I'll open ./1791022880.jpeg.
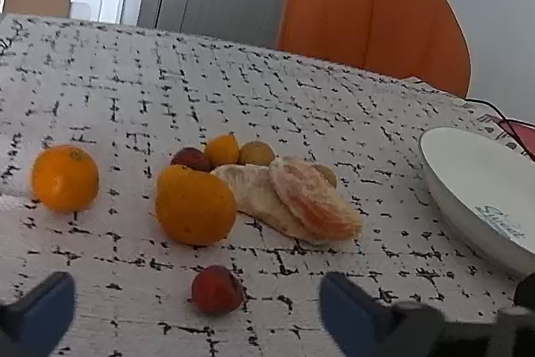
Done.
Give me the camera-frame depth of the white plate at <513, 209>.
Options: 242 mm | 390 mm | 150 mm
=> 390 mm
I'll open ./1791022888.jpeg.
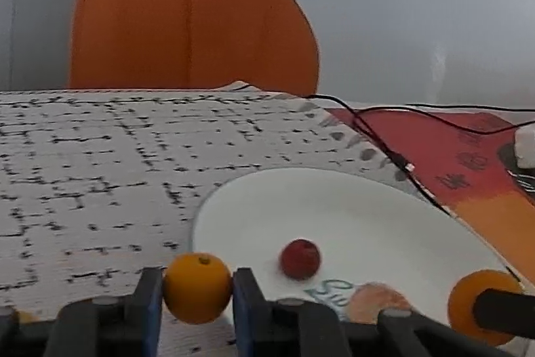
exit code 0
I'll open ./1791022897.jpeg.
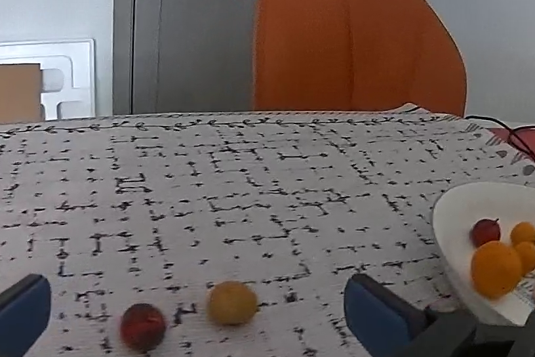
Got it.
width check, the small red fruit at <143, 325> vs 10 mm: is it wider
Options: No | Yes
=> Yes
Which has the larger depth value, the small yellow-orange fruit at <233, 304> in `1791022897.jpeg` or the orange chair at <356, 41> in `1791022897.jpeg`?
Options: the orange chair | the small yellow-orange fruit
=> the orange chair
